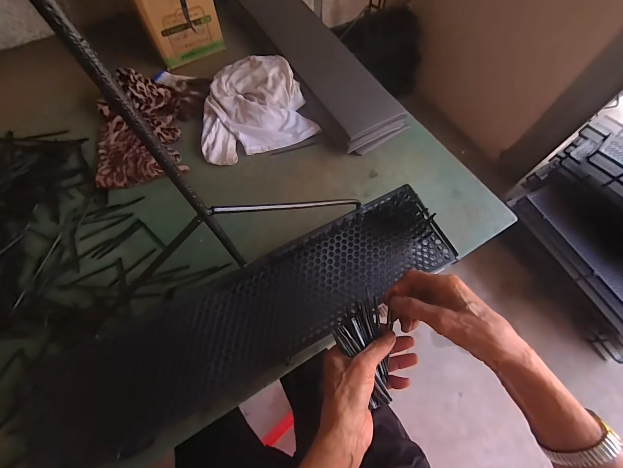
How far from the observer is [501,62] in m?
1.134

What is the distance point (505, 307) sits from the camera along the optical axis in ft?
3.730

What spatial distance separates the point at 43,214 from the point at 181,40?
48.8 centimetres

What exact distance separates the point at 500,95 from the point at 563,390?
1309 millimetres

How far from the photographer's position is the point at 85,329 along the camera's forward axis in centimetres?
45.7

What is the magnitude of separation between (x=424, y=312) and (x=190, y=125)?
23.90 inches

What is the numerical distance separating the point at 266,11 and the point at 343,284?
794mm

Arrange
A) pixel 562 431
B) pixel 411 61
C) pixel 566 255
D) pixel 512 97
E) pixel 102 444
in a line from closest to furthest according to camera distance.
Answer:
1. pixel 562 431
2. pixel 102 444
3. pixel 566 255
4. pixel 512 97
5. pixel 411 61

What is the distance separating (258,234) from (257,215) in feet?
0.110

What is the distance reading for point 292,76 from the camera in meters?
0.648

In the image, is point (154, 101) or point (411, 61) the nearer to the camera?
point (154, 101)

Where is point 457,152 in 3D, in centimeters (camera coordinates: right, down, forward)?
(75.1, -41.9, 146.2)

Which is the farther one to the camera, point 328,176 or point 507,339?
point 328,176

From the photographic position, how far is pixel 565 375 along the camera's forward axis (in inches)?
41.78

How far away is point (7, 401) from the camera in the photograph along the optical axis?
42.2cm

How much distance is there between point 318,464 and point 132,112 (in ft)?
1.032

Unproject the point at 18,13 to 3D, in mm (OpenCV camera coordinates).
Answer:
(-713, -537, 692)

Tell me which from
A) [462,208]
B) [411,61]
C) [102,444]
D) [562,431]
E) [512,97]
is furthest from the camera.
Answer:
[411,61]

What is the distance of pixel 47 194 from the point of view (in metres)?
0.565

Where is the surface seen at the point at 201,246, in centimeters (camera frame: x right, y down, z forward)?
(-20.5, 2.3, 53.0)

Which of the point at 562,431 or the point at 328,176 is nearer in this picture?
the point at 562,431

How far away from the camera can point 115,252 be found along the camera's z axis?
0.526 m

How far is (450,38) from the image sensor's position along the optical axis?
1288mm
